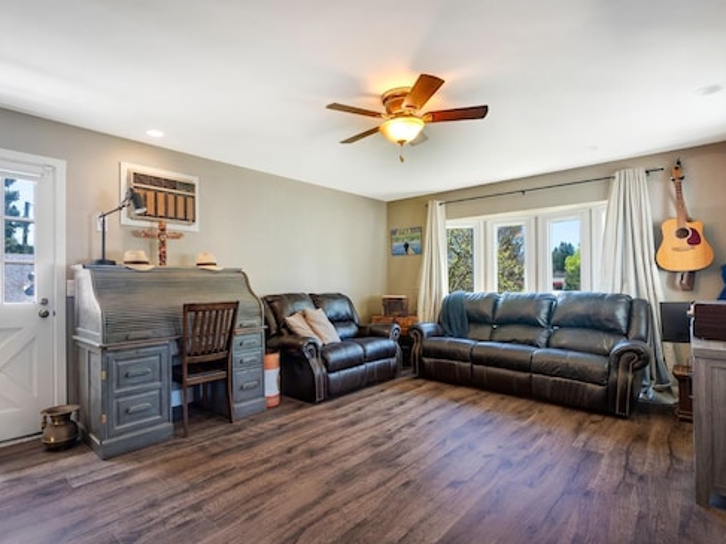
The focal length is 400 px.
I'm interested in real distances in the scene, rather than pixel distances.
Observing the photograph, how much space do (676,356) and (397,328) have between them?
2.70m

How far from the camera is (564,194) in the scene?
16.1ft

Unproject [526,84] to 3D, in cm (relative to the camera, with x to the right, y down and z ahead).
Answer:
(103, -119, 273)

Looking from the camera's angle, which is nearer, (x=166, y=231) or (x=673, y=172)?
(x=166, y=231)

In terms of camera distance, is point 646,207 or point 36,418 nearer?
point 36,418

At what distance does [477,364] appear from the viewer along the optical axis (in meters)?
4.31

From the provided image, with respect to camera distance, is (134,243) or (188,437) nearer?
(188,437)

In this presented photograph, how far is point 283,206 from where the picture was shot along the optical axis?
4.77 meters

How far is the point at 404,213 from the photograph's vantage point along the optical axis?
622 centimetres

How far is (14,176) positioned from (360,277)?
13.5 ft

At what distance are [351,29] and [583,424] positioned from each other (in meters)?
3.30

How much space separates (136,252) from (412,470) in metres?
2.57

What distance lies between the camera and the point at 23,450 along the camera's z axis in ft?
8.10

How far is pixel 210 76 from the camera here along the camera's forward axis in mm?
2428

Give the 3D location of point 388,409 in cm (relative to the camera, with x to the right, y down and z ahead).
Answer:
(21, 123, 356)

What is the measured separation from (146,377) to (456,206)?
4.45 metres

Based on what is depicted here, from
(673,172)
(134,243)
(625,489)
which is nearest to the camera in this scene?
(625,489)

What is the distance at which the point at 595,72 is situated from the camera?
263cm

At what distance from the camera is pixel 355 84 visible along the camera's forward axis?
2.58m

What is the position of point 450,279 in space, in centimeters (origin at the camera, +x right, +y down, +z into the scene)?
(122, 12, 583)

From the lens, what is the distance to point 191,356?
2933 mm

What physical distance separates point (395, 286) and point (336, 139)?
3.11 m

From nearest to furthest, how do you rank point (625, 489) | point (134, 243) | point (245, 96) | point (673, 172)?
point (625, 489) < point (245, 96) < point (134, 243) < point (673, 172)
